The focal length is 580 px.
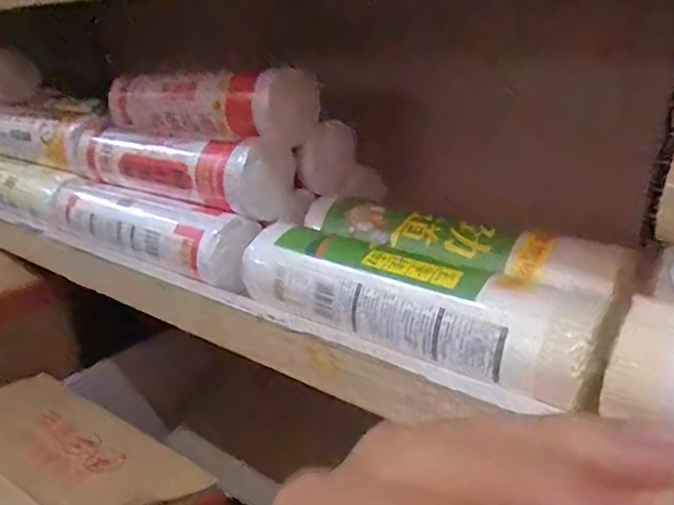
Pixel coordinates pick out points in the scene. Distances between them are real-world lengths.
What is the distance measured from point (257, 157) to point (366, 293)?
0.499ft

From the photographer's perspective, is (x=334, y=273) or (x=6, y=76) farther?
(x=6, y=76)

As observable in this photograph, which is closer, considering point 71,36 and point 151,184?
point 151,184

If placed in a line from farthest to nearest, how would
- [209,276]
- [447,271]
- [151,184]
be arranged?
[151,184]
[209,276]
[447,271]

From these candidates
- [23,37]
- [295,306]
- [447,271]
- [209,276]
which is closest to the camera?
[447,271]

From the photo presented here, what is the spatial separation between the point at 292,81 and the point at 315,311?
18.9 centimetres

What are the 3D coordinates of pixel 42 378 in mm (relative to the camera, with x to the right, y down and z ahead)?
(-323, 139, 632)

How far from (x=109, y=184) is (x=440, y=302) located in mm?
374

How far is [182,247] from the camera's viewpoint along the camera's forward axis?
475 millimetres

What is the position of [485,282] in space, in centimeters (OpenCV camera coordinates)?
(8.7, 1.8, 34.8)

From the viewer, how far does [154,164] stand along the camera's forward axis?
510 mm

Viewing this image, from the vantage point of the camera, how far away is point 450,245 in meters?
0.42

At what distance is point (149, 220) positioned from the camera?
0.50 meters

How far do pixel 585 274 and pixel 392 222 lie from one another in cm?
14.4

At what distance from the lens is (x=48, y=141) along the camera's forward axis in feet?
2.03

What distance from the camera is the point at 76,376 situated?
0.74 metres

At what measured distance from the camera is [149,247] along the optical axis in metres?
0.50

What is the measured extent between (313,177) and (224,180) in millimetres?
99

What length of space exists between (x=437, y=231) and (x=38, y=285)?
0.47 metres

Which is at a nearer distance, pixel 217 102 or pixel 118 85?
pixel 217 102

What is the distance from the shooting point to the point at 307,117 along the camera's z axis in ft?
1.61

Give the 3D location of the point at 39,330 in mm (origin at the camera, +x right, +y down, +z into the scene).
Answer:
(-347, 91, 673)

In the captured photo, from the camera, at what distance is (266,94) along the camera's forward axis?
461 millimetres
